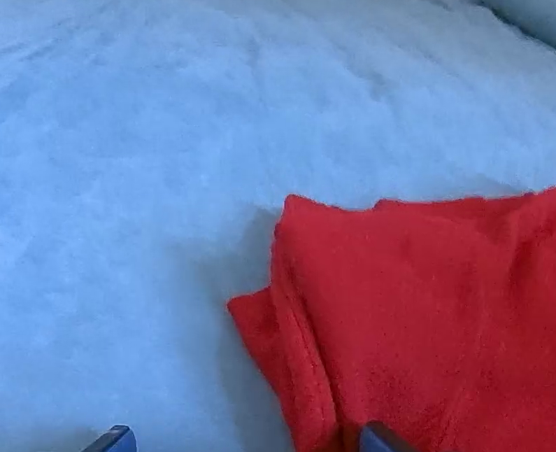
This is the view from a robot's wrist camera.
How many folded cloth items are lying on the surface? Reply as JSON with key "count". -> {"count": 1}
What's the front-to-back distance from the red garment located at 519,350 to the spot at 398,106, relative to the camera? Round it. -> 0.26 m.
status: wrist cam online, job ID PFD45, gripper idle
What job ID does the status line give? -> Job ID PFD45
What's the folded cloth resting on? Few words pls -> a soft, plush-looking cover
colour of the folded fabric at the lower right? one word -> Red
